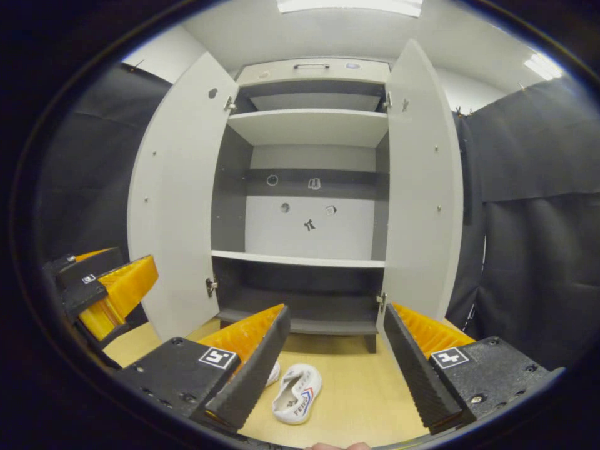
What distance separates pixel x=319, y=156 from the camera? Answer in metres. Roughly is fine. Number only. 0.72
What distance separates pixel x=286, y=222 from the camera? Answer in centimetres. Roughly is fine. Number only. 75
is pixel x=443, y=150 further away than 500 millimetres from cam No.
